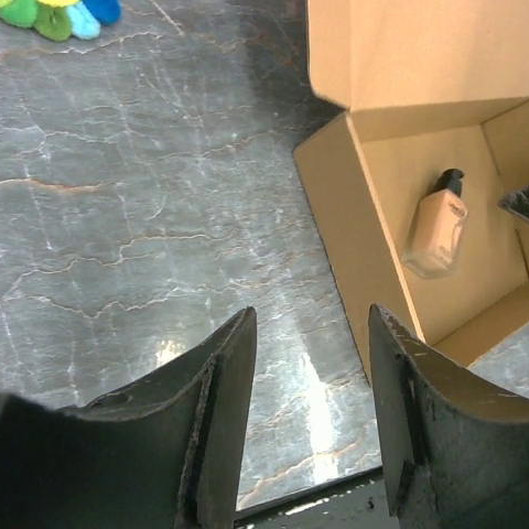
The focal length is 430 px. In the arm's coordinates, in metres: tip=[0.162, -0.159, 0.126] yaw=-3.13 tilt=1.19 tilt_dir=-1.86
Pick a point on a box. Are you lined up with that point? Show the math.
Box: pixel (439, 82)
Going straight down, the gripper lands at: (190, 335)
Gap right in the picture ≈ 0.136 m
Gap up in the picture ≈ 0.172 m
Picture right, in the arm's axes = (cos(yaw), sin(yaw)) = (cos(-3.13), sin(-3.13)) = (-1.000, -0.012)
Picture up, in the arm's axes = (-sin(yaw), cos(yaw)) = (0.012, -1.000)
Move = gap right × picture right + gap up × picture up = 0.136 × (-1.000, -0.012) + 0.172 × (0.012, -1.000) = (-0.134, -0.174) m
New position = tip + move = (0.162, -0.159) + (-0.134, -0.174) = (0.028, -0.333) m
Distance to move = √((-0.134)² + (-0.174)²) = 0.220 m
Lined up (within 0.02 m)? 0.220 ≥ 0.02, so no
